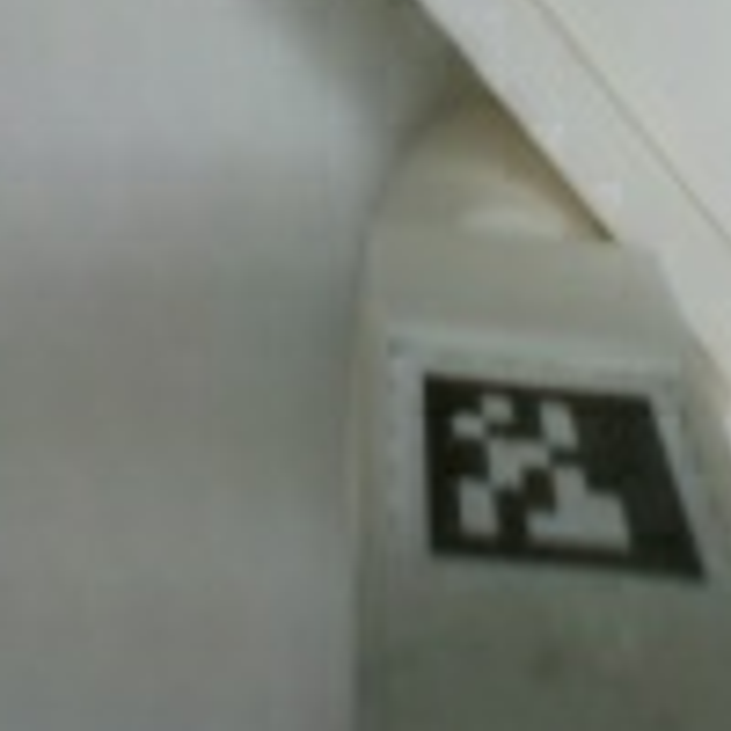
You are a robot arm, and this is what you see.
Estimate the camera's range to point column 661, row 603.
1. 2 cm
2. 4 cm
3. 8 cm
Answer: 3. 8 cm
Distance of point column 610, row 18 from the lens?
1. 12 cm
2. 22 cm
Answer: 1. 12 cm
How much distance separates the camera from point column 405, row 142?
1. 7 cm
2. 15 cm
3. 29 cm
Answer: 2. 15 cm
Which is the far one, point column 639, row 493 or point column 420, row 98?
1. point column 420, row 98
2. point column 639, row 493
Answer: 1. point column 420, row 98
Distance of point column 135, row 281 from the lens?
1. 4 cm
2. 8 cm
3. 15 cm
Answer: 3. 15 cm
Need depth of point column 486, row 712 from the camera.
1. 41 cm
2. 12 cm
3. 23 cm
4. 7 cm
Answer: 4. 7 cm
Please estimate how far point column 135, row 281 lies from point column 610, row 18.
1. 14 cm
2. 7 cm
Answer: 2. 7 cm
